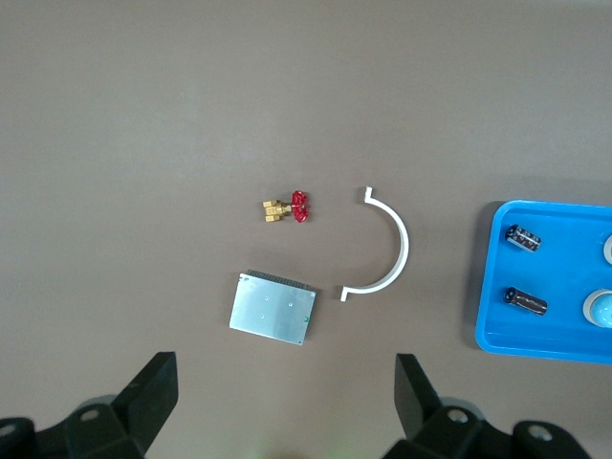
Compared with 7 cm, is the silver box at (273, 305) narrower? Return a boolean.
False
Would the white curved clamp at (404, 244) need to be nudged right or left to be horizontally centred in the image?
left
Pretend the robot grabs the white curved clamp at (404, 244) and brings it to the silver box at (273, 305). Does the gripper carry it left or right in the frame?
left
